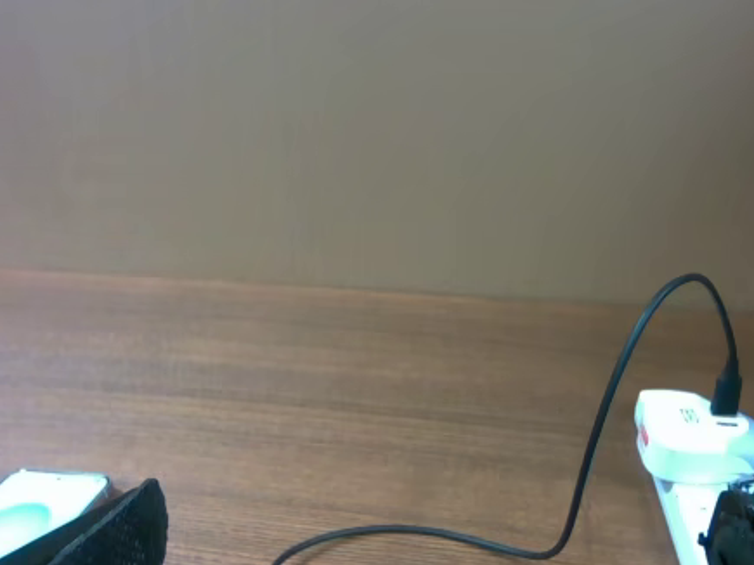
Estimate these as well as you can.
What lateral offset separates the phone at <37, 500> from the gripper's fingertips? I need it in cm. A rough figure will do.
24 cm left.
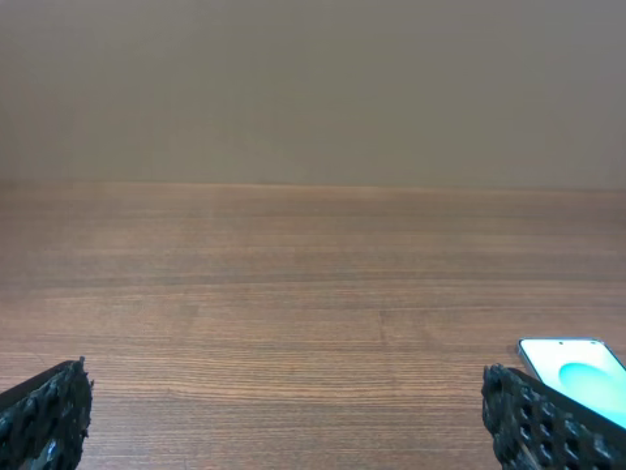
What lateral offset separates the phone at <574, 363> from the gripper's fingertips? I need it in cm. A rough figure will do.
21 cm right.
